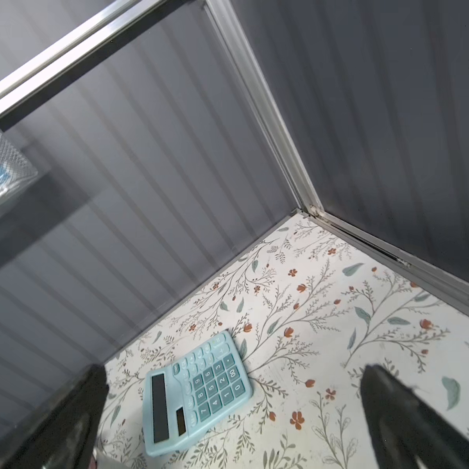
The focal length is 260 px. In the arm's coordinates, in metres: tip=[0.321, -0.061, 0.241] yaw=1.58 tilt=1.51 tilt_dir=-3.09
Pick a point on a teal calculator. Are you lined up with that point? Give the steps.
Teal calculator: pixel (194, 391)
Where the gripper would land if it went straight down: below the image
Offset right in the image ≈ -0.191 m
Offset up in the image ≈ 0.152 m
Image right, in the arm's axes = (cos(yaw), sin(yaw)) = (cos(1.58), sin(1.58)) = (-0.009, 1.000)
Image up, in the arm's axes = (-sin(yaw), cos(yaw)) = (-1.000, -0.009)
Move = offset right × image right + offset up × image up = -0.191 × (-0.009, 1.000) + 0.152 × (-1.000, -0.009) = (-0.150, -0.192) m
Target = tip + move = (0.321, -0.061) + (-0.150, -0.192) = (0.171, -0.253) m
Distance to move = √((-0.150)² + (-0.192)²) = 0.244 m
Lined up (within 0.02 m)? 0.244 ≥ 0.02, so no
